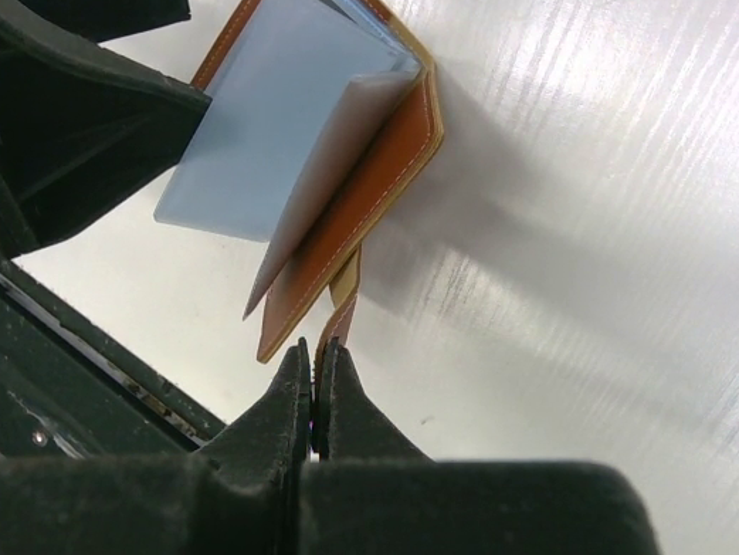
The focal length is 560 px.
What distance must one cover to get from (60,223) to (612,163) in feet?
0.578

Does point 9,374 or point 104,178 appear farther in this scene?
point 9,374

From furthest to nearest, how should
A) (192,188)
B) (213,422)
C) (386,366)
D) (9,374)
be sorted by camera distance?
1. (9,374)
2. (213,422)
3. (386,366)
4. (192,188)

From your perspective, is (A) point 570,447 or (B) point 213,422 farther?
(B) point 213,422

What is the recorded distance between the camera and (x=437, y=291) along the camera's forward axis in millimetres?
222

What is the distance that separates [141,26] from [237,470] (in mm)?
205

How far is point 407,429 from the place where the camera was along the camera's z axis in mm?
239

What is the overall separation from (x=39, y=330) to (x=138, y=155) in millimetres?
252

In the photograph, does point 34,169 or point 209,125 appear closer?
point 34,169

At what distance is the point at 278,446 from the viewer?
0.082 metres

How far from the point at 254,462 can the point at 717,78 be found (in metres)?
0.172

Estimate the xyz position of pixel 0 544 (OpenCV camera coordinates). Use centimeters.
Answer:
(-2.1, 1.5, 3.0)

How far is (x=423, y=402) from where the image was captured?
0.234 metres

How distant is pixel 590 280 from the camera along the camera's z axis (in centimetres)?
19.4

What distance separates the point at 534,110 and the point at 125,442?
300mm

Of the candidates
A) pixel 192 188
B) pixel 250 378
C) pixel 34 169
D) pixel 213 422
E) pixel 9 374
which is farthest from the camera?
pixel 9 374

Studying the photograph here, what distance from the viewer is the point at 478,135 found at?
0.204 m

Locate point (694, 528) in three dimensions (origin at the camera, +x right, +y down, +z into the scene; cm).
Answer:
(11.1, 8.6, 19.2)

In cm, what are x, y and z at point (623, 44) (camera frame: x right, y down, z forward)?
(8.0, -7.3, 17.8)

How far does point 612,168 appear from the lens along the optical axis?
0.607 feet

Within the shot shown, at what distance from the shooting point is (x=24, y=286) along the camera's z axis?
367 mm

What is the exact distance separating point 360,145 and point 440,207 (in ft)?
0.154

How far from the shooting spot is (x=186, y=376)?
0.301 metres
